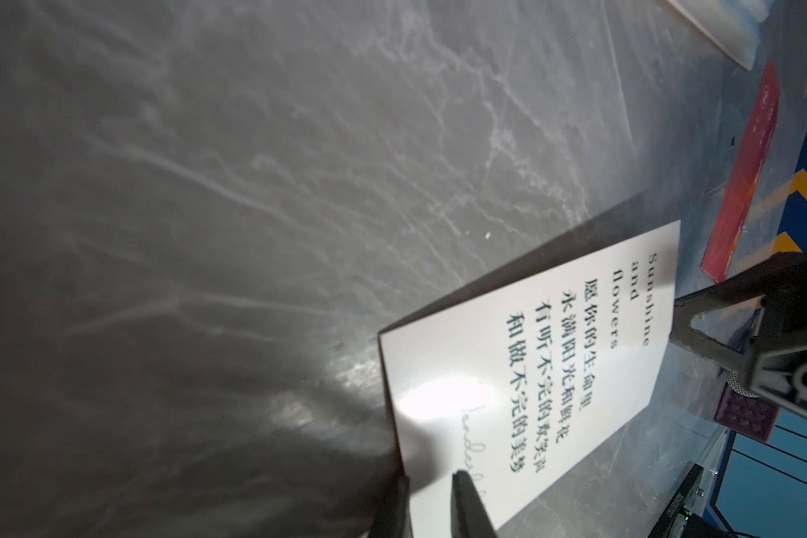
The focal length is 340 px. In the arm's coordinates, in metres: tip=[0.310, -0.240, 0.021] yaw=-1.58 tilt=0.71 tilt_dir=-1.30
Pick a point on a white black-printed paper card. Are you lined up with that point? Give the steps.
White black-printed paper card: at (519, 375)
Where the gripper would land if it went straight down: (421, 477)
Offset right in the picture ≈ 0.041 m
Offset up in the picture ≈ 0.018 m
Picture right, in the arm's axes = (cos(yaw), sin(yaw)) = (cos(-1.58), sin(-1.58)) = (-0.009, -1.000)
Picture up, in the arm's axes = (-sin(yaw), cos(yaw)) = (1.000, -0.009)
Move = offset right × picture right + offset up × picture up = 0.041 × (-0.009, -1.000) + 0.018 × (1.000, -0.009) = (0.018, -0.041) m
Target = tip + move = (0.310, -0.240) + (0.018, -0.041) = (0.328, -0.281) m
Length of the move = √(0.018² + (-0.041)²) = 0.045 m
Lined up (within 0.02 m)? 0.045 ≥ 0.02, so no
